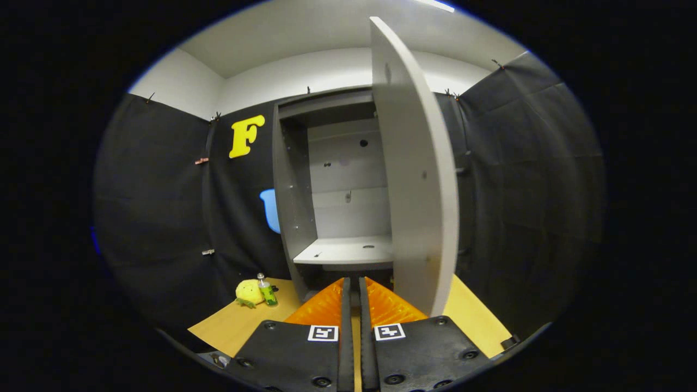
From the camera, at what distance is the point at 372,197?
763 mm

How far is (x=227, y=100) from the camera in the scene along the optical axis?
2.948ft

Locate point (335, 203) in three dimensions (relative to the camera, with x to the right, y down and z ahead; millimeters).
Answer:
(-79, 0, 789)

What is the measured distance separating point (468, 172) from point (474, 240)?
1.632ft

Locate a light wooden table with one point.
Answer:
[233, 323]

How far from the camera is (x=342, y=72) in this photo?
902 millimetres

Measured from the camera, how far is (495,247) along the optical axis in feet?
2.53

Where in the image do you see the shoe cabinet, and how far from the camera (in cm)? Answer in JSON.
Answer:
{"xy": [331, 185], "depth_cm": 78.2}

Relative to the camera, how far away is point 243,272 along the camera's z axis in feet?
2.90

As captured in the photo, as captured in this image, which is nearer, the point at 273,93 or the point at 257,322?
the point at 257,322

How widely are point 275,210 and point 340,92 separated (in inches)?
28.14

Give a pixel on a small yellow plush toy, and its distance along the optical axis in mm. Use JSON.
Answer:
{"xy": [248, 293], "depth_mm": 594}

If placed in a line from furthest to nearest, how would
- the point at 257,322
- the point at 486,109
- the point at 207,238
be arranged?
the point at 207,238 > the point at 486,109 > the point at 257,322

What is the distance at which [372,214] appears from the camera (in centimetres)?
77.1

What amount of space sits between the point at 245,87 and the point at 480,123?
1696mm

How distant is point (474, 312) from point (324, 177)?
90.4cm

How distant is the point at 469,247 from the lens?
96.2 cm

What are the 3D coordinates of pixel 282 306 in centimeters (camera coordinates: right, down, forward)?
(-31.7, 53.0, 62.8)

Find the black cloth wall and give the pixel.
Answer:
(158, 217)

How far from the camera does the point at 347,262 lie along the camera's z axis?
496mm

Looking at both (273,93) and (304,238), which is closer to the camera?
(304,238)
